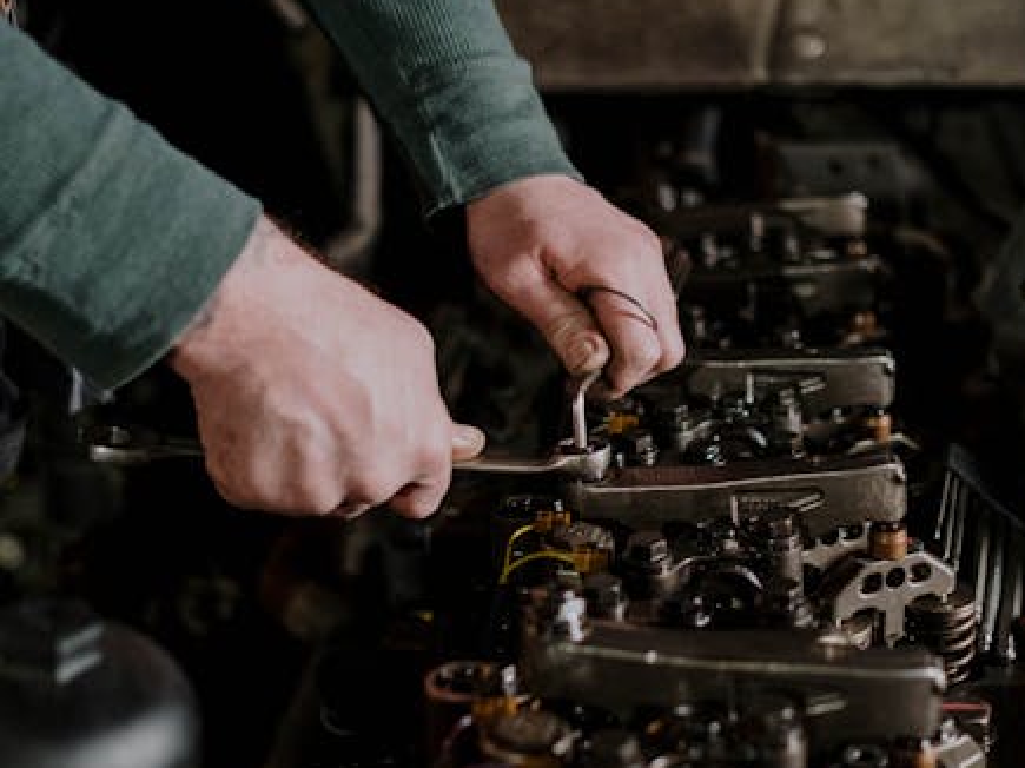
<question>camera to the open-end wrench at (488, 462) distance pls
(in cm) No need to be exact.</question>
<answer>103</answer>
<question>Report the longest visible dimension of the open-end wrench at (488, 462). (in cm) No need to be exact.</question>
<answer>20</answer>
